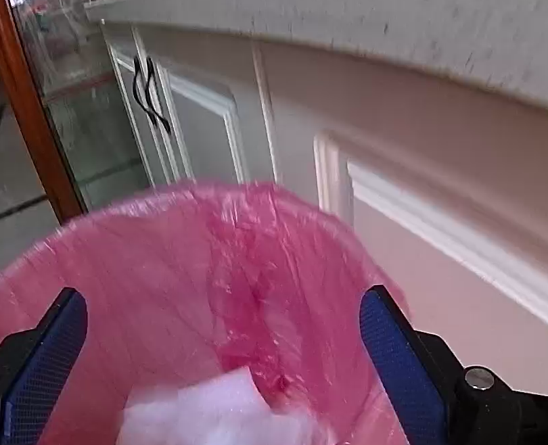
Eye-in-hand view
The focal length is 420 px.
Where in the image do you see the liner, and how far from the camera (in m)?
(153, 267), 0.298 metres
From the camera, how far is pixel (151, 199)? Reply in plain English.
The camera's distance to pixel (151, 199) comes out to 0.279 metres.
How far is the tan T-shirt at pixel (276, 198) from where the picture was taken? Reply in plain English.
I don't see a tan T-shirt.
